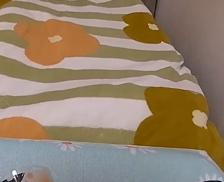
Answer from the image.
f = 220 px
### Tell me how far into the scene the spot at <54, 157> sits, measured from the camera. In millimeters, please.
229 millimeters

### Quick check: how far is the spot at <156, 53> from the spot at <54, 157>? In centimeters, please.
60.1 centimeters

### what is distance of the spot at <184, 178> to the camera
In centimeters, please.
25.3 centimeters

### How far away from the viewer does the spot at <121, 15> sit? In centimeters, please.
94.7 centimeters

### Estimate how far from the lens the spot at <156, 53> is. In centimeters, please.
74.5 centimeters

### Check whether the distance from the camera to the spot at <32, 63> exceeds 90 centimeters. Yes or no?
no

